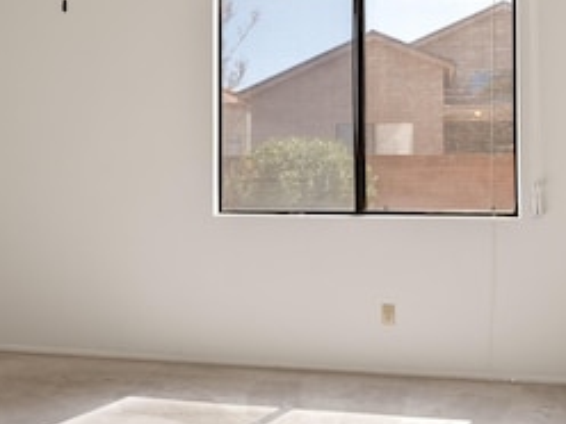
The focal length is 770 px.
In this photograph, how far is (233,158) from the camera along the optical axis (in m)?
4.26

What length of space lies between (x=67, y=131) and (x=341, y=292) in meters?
1.80

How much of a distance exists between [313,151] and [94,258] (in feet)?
4.54

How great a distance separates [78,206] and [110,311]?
24.4 inches

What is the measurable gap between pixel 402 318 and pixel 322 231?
0.61 metres

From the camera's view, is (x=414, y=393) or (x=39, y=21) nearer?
(x=414, y=393)

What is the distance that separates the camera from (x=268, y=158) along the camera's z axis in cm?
421

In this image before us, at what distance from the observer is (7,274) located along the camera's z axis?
4.53 meters

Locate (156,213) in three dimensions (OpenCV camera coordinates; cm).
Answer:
(-70, 0, 428)

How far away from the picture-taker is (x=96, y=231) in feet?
14.3

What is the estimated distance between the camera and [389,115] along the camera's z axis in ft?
13.3

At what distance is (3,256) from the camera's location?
4528mm

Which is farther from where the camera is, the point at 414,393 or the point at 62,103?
the point at 62,103

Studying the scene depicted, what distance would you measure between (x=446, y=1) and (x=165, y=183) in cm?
179

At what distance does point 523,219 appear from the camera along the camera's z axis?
385cm

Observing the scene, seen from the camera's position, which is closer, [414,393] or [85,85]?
[414,393]

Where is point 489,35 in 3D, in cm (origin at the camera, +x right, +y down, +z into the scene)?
(106, -91, 390)

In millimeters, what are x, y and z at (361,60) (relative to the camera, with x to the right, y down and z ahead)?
(422, -817, 4083)

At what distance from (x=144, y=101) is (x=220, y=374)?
1.54 meters

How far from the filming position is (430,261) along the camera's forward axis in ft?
13.0

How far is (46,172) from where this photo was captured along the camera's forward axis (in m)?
4.43
